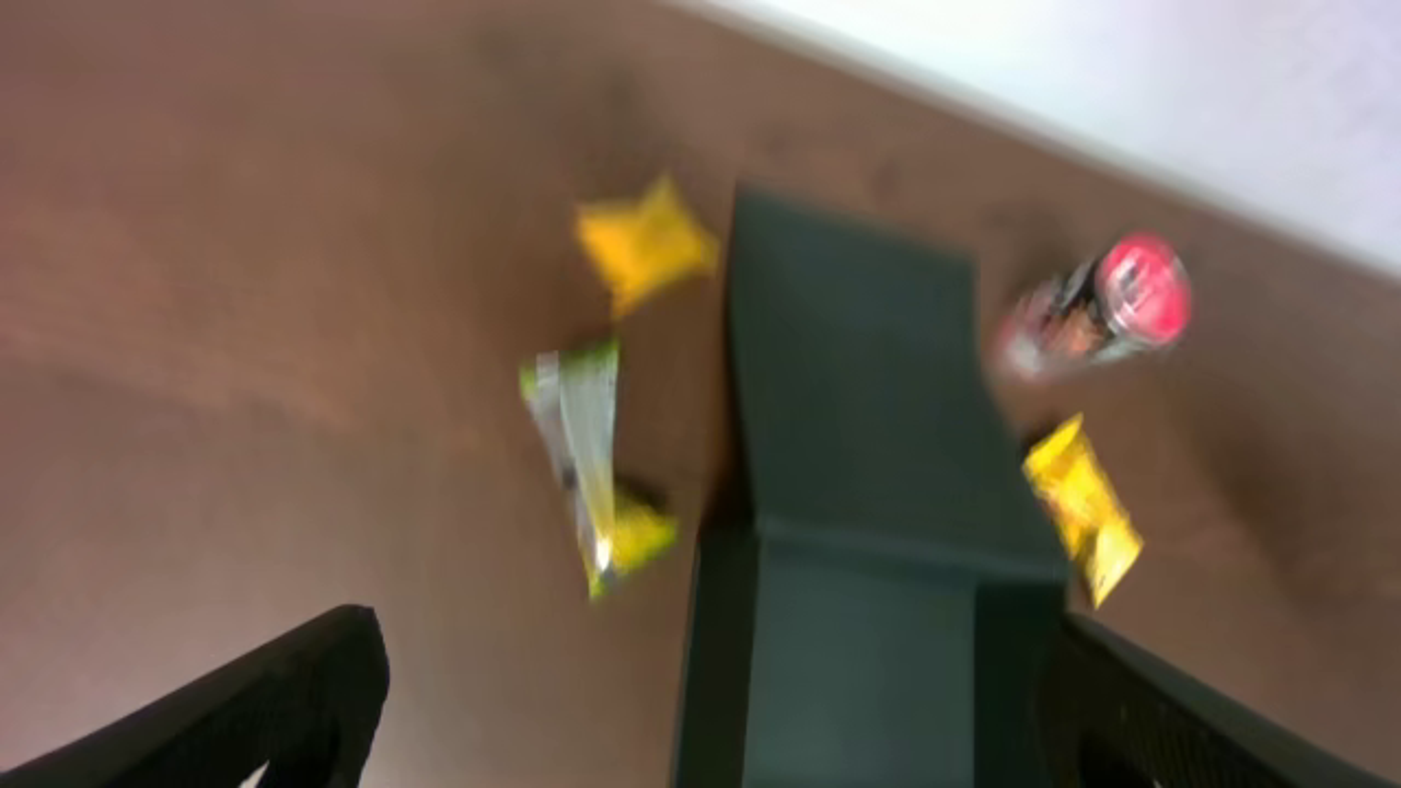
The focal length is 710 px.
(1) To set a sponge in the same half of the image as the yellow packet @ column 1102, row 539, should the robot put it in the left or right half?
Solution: Right
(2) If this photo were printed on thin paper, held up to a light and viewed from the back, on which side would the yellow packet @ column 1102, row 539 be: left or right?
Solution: Left
